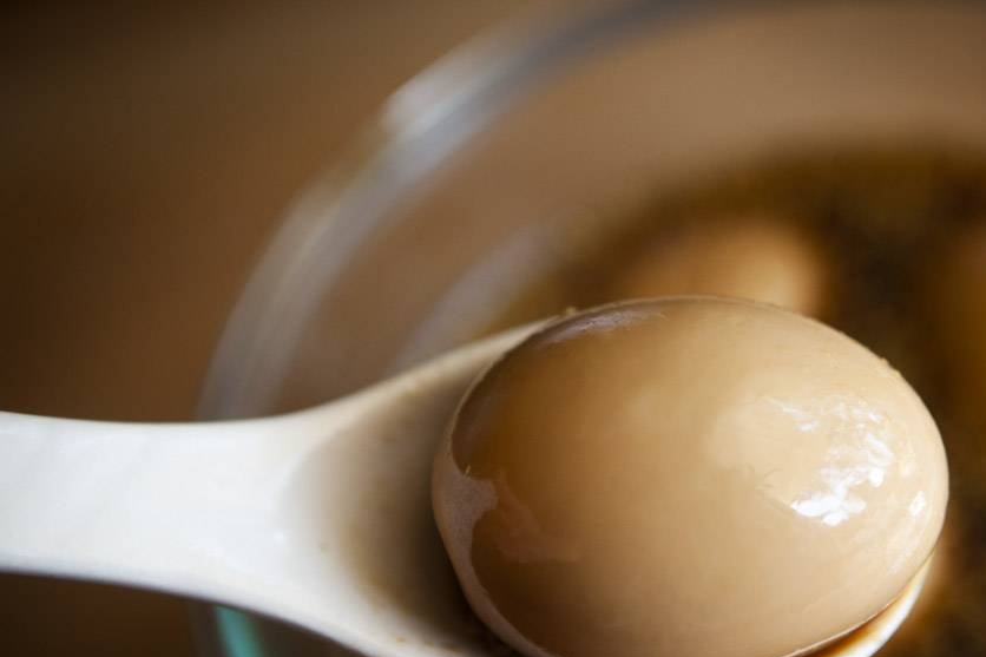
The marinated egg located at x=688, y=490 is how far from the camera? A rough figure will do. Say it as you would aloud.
Sixteen centimetres

